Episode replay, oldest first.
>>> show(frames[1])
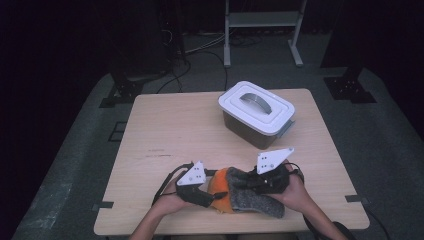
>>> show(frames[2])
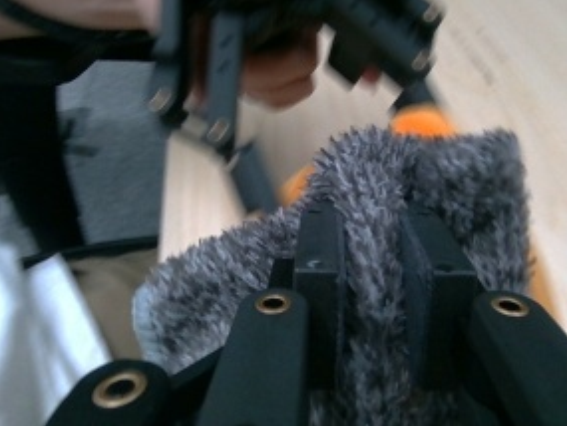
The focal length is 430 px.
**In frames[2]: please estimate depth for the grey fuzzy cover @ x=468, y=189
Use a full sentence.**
The grey fuzzy cover @ x=468, y=189 appears at a camera distance of 3.4in.

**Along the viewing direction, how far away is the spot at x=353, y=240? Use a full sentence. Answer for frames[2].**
The depth of the spot at x=353, y=240 is 3.5in.

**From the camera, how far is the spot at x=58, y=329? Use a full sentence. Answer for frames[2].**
From the look of it, the spot at x=58, y=329 is 12.1in from the camera.

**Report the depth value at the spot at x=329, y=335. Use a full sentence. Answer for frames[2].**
Looking through the camera, the spot at x=329, y=335 is about 2.9in away.

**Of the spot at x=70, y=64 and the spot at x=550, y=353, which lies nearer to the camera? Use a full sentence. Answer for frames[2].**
Looking at the spot at x=70, y=64 and the spot at x=550, y=353, the camera sits closer to the spot at x=550, y=353.

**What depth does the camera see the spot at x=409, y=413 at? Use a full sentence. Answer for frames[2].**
The spot at x=409, y=413 is at a depth of 3.2in.

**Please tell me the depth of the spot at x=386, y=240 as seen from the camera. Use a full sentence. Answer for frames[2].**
The photo places the spot at x=386, y=240 at a depth of 3.4in.

